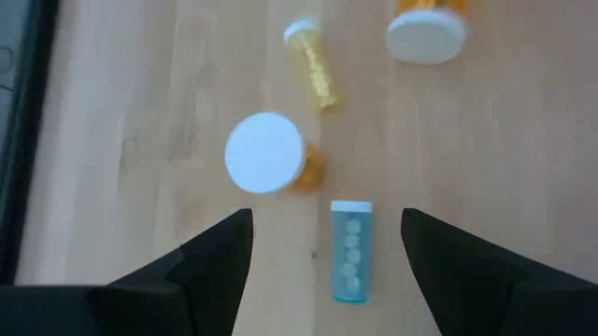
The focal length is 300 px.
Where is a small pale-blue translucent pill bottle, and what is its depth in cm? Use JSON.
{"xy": [351, 211], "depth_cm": 18.1}
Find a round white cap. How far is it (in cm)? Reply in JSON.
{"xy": [264, 155], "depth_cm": 15.9}
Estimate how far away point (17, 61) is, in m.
0.310
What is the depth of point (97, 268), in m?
0.263
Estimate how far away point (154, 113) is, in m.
0.270
